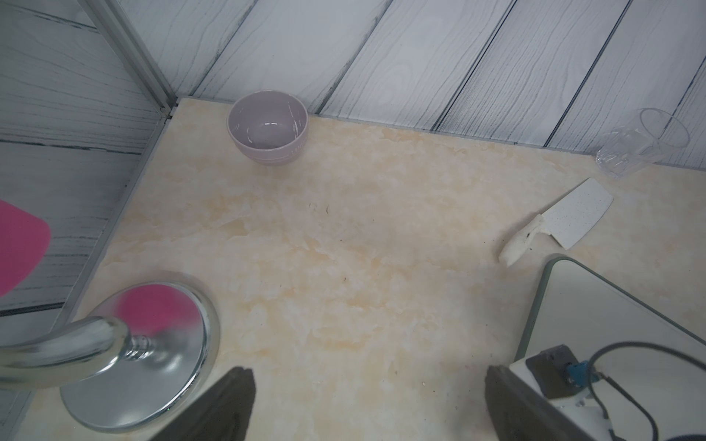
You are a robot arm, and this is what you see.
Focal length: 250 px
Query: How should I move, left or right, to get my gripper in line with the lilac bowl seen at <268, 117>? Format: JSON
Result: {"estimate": "left"}
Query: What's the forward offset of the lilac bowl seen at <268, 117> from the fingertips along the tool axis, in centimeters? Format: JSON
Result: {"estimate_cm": 37.0}
